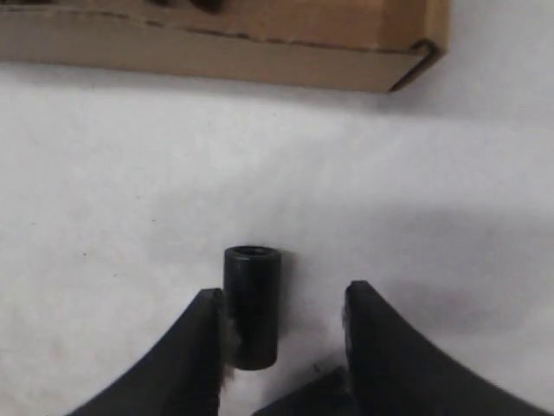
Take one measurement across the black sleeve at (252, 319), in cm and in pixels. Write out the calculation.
Physical size ≈ 3.6 cm
Endpoints: (252, 246), (252, 370)
Size in the image = 370 - 246 = 124 px
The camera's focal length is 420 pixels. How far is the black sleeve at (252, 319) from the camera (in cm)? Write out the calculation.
Depth = focal length * physical size / size in the image = 420 * 3.6 / 124 = 12.2 cm
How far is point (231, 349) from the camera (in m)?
0.124
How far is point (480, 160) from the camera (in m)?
0.131
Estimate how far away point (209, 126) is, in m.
0.132
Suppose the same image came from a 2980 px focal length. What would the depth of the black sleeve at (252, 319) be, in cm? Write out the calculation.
Depth = focal length * physical size / size in the image = 2980 * 3.6 / 124 = 86.5 cm
